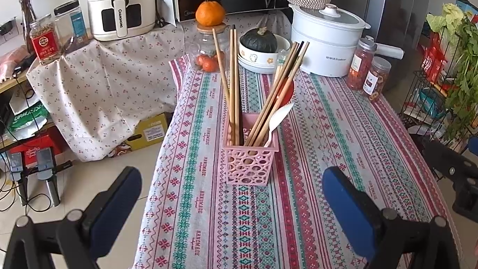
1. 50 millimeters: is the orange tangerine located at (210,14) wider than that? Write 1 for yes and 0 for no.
1
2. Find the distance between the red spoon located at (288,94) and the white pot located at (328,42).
316 millimeters
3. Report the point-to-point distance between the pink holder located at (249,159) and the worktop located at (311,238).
156 millimeters
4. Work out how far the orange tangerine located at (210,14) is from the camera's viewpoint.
523 millimeters
